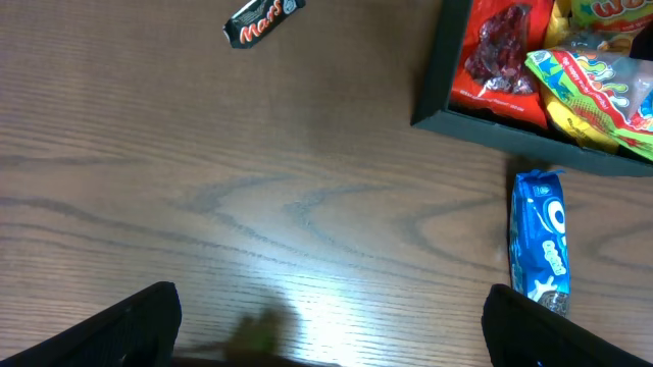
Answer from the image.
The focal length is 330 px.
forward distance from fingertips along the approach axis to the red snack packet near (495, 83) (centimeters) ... 22.9
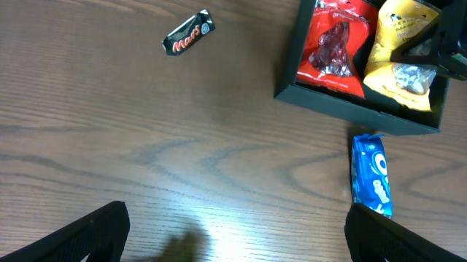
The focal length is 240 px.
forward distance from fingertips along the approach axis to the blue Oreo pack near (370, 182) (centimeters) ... 18.9
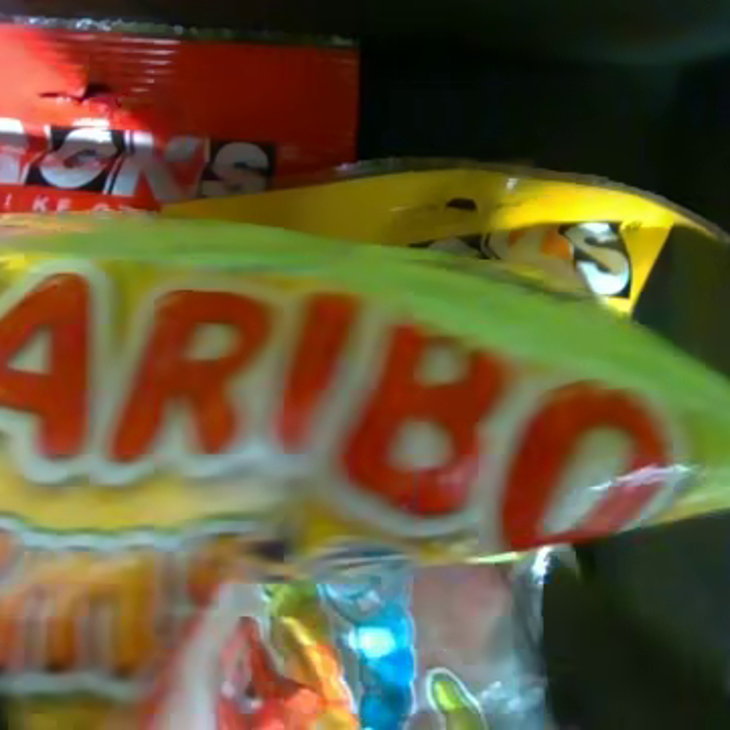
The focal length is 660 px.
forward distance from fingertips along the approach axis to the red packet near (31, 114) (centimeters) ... 7.8
